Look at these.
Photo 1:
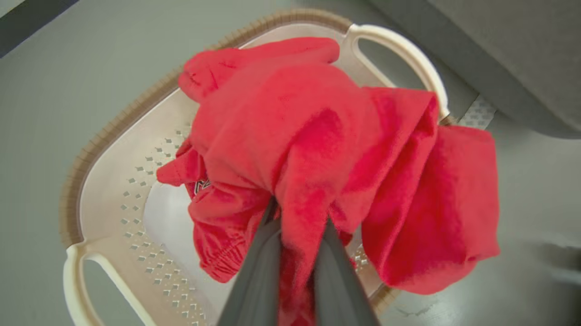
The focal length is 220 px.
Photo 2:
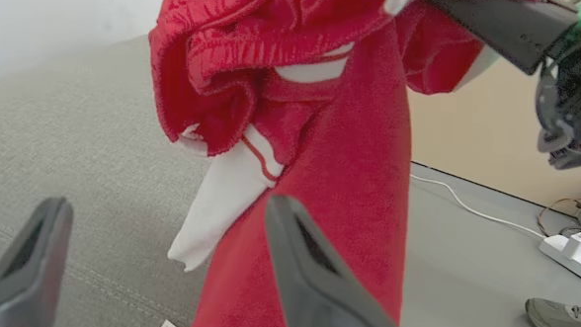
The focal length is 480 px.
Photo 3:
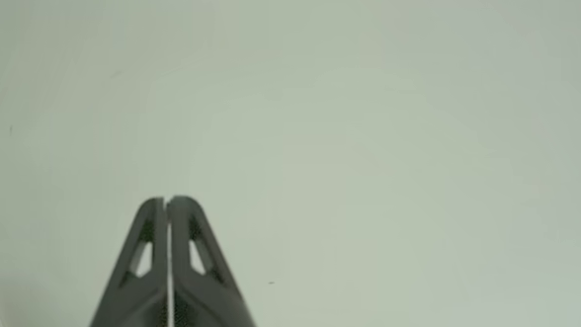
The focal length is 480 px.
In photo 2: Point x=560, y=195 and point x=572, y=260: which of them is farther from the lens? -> point x=560, y=195
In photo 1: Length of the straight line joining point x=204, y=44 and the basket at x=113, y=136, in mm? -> 249 mm
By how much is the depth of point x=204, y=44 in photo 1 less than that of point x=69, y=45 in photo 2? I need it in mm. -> 668 mm
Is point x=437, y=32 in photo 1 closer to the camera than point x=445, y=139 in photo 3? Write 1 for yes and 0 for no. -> 1
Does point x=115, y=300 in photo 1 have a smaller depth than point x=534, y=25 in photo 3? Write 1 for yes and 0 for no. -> 1
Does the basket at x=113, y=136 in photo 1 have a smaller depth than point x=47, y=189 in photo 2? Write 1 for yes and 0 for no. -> 1
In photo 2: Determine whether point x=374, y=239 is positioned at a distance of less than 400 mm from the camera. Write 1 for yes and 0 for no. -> 1
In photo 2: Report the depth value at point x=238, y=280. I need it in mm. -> 249 mm
